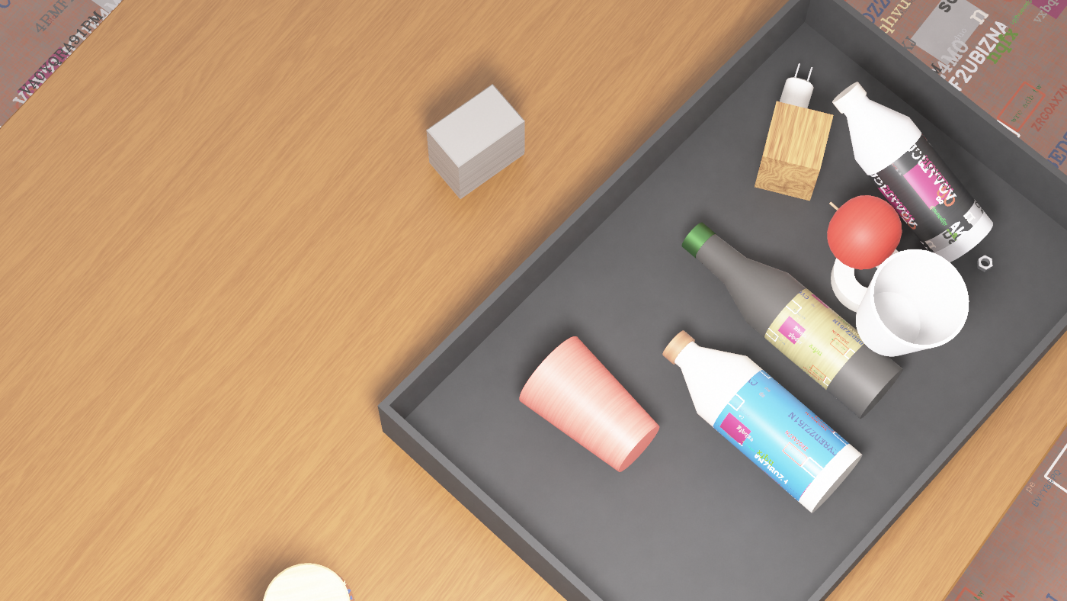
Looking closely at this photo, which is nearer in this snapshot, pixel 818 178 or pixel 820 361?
pixel 820 361

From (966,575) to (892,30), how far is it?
0.800 meters

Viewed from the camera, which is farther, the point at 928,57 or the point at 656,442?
the point at 928,57

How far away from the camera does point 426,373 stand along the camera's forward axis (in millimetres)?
1848

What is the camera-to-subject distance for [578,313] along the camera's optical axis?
1.935 m

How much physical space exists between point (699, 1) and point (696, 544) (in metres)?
0.561

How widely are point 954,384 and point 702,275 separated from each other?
10.07 inches

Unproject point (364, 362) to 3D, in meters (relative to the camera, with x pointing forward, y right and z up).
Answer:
(1.919, -0.158, -0.058)

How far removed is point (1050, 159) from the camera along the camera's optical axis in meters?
2.881

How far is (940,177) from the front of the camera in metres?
1.897

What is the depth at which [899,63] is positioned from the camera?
197.3 cm

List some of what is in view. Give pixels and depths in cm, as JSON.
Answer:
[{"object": "nut", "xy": [982, 266], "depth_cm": 194.9}, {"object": "bottle", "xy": [912, 176], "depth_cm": 189.1}]

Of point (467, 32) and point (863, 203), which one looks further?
point (467, 32)

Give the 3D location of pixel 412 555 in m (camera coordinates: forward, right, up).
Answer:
(1.852, -0.109, -0.230)

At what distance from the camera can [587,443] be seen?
1839 mm

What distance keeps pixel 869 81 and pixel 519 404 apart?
48.2 cm

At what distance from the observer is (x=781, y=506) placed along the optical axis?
73.58 inches

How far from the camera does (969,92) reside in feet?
9.575
